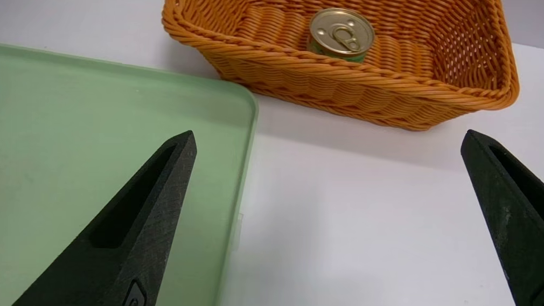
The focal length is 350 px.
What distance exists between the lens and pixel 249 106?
344 millimetres

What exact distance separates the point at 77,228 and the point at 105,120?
0.332ft

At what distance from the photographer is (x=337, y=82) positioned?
0.290 m

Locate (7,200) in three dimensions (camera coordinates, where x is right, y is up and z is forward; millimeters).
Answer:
(-202, -37, 280)

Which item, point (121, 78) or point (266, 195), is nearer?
point (266, 195)

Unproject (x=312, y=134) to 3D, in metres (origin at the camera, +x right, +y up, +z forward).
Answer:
(0.039, 0.018, 0.337)

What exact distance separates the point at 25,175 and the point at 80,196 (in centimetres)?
4.9

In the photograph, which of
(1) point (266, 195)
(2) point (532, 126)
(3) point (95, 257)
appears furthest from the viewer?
(2) point (532, 126)

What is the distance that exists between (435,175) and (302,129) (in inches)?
5.27

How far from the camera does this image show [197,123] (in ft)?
1.089

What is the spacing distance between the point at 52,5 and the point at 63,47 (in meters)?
0.074

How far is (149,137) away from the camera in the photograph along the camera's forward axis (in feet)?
1.048

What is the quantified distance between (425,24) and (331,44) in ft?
0.454

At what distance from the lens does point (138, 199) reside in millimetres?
91

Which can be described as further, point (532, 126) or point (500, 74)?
point (532, 126)

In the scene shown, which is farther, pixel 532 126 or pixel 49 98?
pixel 532 126

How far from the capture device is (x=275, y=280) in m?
0.260

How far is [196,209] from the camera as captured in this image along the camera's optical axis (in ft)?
0.940

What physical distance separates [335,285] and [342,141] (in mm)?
135

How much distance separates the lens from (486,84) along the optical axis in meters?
0.290

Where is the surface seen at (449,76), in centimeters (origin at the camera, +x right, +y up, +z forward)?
(18.5, 8.0, 35.2)

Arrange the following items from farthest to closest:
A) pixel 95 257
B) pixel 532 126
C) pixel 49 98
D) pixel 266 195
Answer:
pixel 532 126 > pixel 49 98 > pixel 266 195 > pixel 95 257

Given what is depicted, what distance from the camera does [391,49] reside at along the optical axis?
1.295ft
